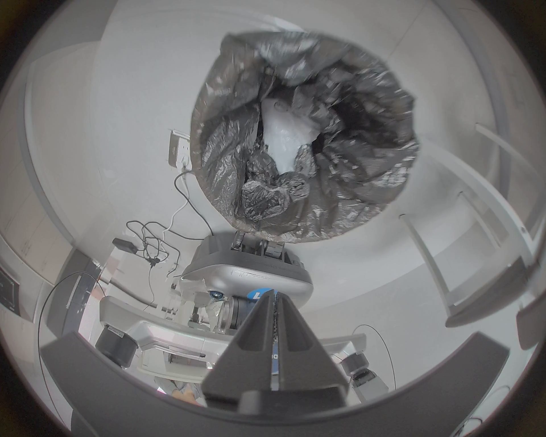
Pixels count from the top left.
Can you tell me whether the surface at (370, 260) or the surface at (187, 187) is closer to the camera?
The surface at (187, 187).
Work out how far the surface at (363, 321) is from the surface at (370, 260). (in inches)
32.3 inches.
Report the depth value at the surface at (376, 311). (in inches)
39.4 inches.
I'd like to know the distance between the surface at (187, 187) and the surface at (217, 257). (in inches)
10.1 inches.
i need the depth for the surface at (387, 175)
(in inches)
5.0 inches.
